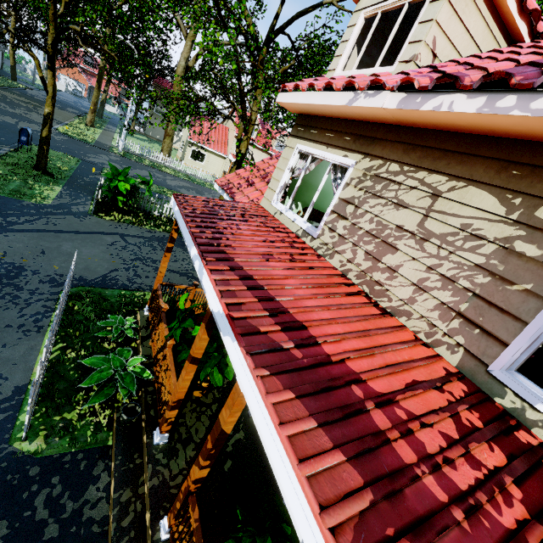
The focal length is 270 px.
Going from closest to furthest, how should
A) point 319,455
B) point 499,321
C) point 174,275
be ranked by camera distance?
point 319,455 < point 499,321 < point 174,275

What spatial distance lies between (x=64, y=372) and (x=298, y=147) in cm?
646

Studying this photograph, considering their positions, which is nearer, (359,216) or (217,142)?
(359,216)

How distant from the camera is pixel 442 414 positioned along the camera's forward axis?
2.14 metres

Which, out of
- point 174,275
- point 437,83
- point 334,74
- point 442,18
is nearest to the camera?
point 437,83

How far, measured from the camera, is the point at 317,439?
5.72ft

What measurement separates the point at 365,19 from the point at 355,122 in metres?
2.11

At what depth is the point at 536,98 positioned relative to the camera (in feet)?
7.22

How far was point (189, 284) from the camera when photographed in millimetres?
9703

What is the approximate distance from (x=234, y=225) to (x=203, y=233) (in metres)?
0.84

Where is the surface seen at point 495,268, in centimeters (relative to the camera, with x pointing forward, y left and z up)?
(261, -216, 3)

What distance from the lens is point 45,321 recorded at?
5.97 metres

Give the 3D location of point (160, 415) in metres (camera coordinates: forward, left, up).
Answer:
(4.54, 1.85, -2.40)

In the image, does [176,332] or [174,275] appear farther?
[174,275]

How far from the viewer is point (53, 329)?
4871mm

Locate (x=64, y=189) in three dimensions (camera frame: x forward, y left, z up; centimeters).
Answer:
(1268, 969, 382)

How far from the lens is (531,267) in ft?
7.89

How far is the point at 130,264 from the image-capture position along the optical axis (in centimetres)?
930

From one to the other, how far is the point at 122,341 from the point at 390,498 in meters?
6.33

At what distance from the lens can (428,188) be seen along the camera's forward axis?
3.30 m

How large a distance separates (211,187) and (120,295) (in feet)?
84.0

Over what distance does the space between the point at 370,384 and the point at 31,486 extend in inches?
184

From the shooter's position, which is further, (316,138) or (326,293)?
(316,138)
